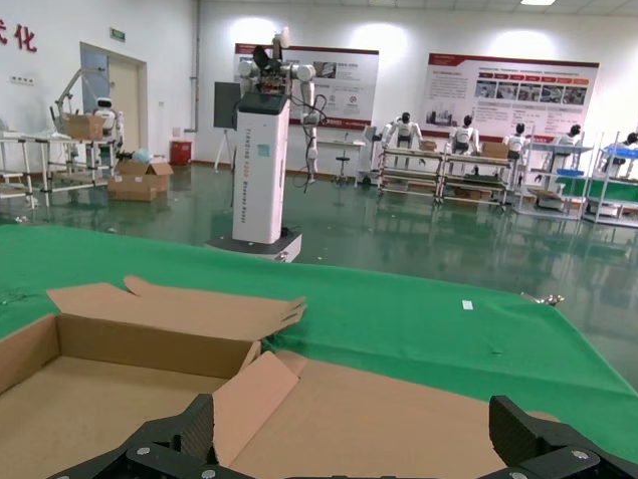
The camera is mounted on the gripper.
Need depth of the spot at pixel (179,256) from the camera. Roughly 81.8 cm.
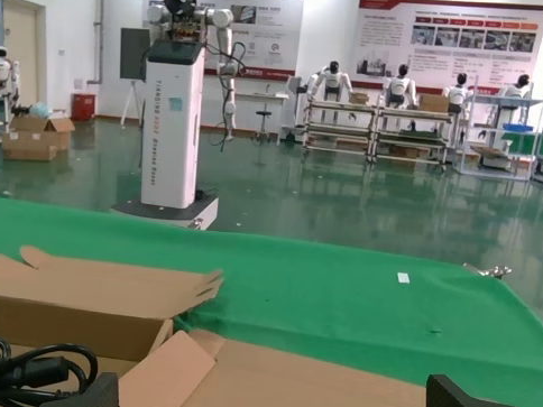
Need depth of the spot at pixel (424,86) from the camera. Roughly 634.2 cm.
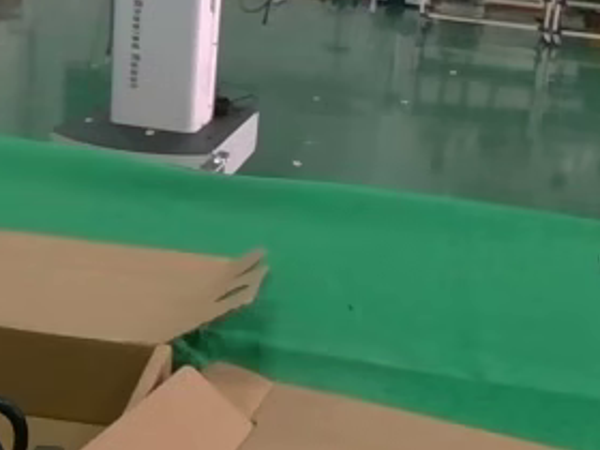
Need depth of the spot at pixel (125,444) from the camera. Roughly 36.4 cm.
